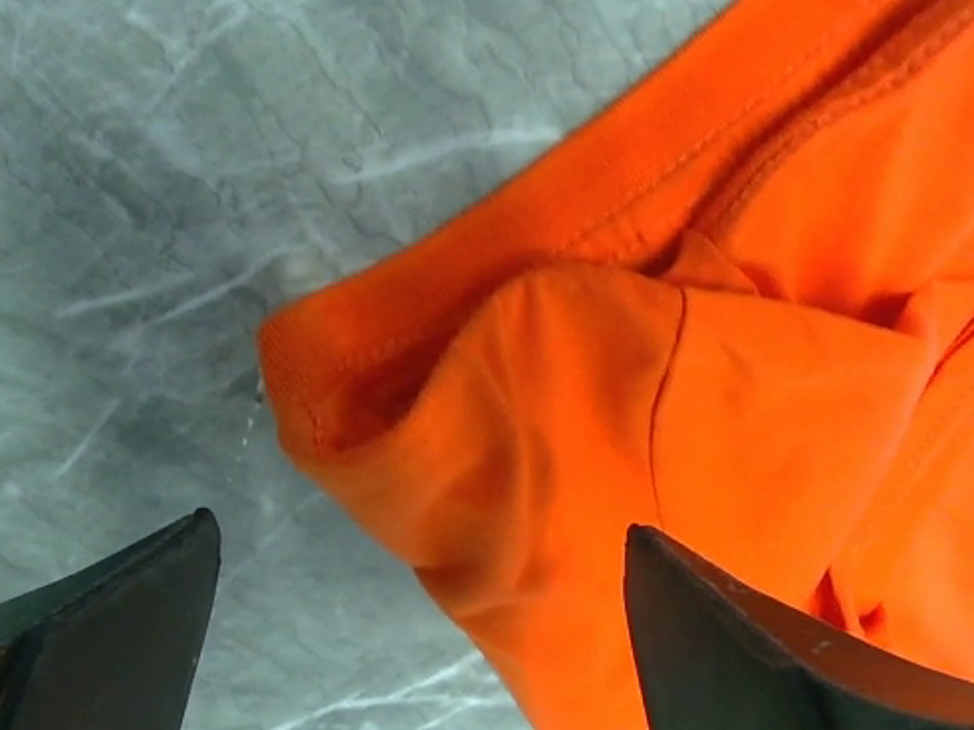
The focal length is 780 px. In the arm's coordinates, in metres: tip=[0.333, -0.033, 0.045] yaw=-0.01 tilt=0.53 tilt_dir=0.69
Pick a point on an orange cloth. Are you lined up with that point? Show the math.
Orange cloth: pixel (732, 326)
Where the gripper would land: (406, 519)
Gap right in the picture ≈ 0.069 m
Gap up in the picture ≈ 0.033 m
Picture right, in the arm's axes = (cos(yaw), sin(yaw)) = (cos(-0.01), sin(-0.01)) = (1.000, -0.010)
Picture up, in the arm's axes = (-sin(yaw), cos(yaw)) = (0.010, 1.000)
Move = gap right · picture right + gap up · picture up = 0.069 · (1.000, -0.010) + 0.033 · (0.010, 1.000) = (0.069, 0.032) m
New position = tip + move = (0.333, -0.033) + (0.069, 0.032) = (0.402, -0.001) m
Length of the move = √(0.069² + 0.032²) = 0.076 m
Lined up (within 0.02 m)? 0.076 ≥ 0.02, so no
